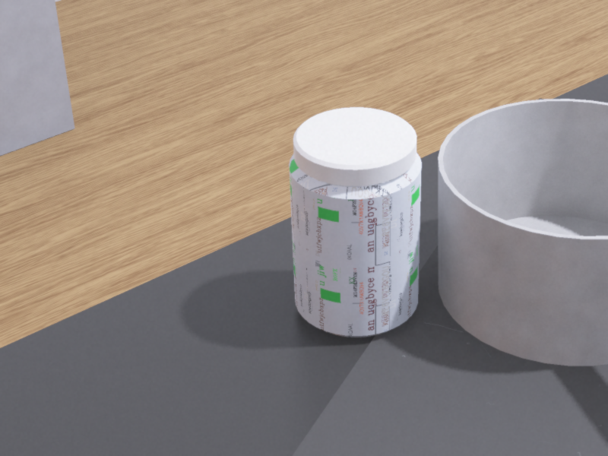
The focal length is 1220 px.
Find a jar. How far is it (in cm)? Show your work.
Position in the image: (356, 220)
Opposite edges: (354, 107), (354, 337)
Apparent size = 337 - 107 = 230 px
Real size ≈ 14.3 cm
Distance = focal length × real size / apparent size = 1220 × 14.3 / 230 = 75.9 cm
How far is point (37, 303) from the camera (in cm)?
212.6
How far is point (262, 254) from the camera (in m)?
0.852
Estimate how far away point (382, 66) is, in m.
2.858
